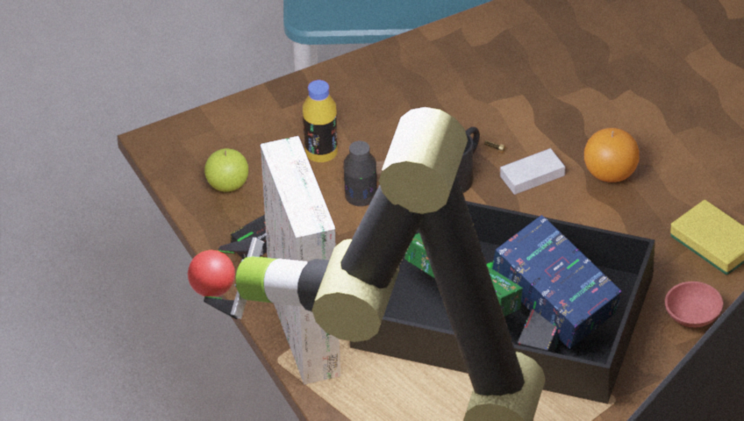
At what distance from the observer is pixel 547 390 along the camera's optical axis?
4.788m

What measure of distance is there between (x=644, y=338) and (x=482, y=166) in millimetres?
422

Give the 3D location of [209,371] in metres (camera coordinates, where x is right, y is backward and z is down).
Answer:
(-0.272, -5.680, 0.269)

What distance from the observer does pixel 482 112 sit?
5.194m

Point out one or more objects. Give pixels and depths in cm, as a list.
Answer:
- bowl (693, 303): 489.7 cm
- bottle (360, 174): 500.9 cm

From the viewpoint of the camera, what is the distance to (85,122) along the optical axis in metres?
6.113

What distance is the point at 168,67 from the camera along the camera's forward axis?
6212mm

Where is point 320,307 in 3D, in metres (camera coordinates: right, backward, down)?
(-0.066, -4.375, 0.125)

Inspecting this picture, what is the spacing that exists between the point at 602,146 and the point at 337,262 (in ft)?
2.515

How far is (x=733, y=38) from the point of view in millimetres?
5301

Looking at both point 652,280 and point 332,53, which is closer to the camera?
point 652,280

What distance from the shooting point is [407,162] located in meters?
4.244

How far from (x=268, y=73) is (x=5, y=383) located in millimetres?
862

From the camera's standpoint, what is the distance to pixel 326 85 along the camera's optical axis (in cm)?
505.1

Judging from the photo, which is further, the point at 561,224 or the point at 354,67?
the point at 354,67

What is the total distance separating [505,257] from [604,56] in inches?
22.80

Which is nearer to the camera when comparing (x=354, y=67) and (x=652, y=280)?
(x=652, y=280)

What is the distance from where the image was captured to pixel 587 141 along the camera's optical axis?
16.877 feet
